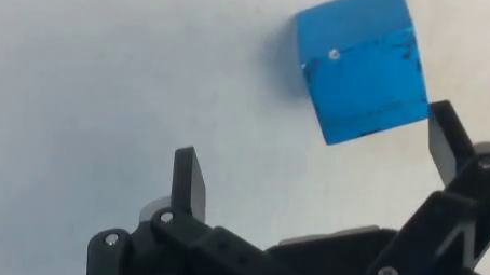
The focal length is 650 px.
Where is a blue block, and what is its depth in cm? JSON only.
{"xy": [361, 60], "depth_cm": 28.9}
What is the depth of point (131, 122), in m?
0.38
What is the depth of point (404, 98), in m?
0.30
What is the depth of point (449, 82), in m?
0.35
